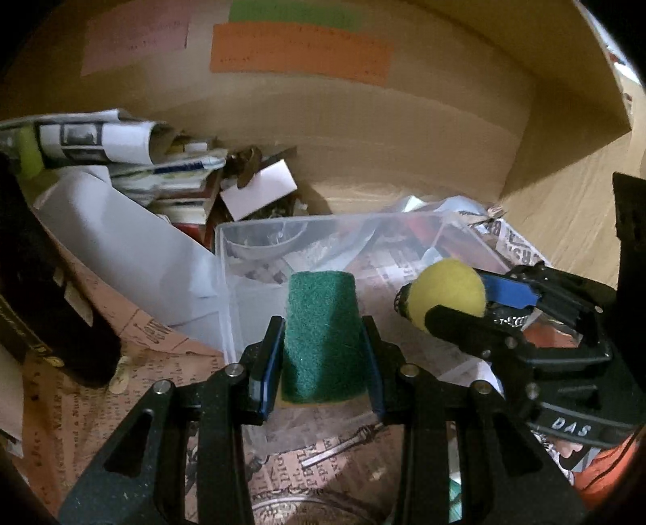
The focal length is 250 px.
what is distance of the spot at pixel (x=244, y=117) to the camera 23.8 centimetres
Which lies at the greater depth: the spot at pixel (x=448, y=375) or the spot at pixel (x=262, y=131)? the spot at pixel (x=262, y=131)
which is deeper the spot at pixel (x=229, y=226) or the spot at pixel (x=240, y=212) the spot at pixel (x=240, y=212)
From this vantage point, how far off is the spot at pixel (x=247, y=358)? 8.8 centimetres
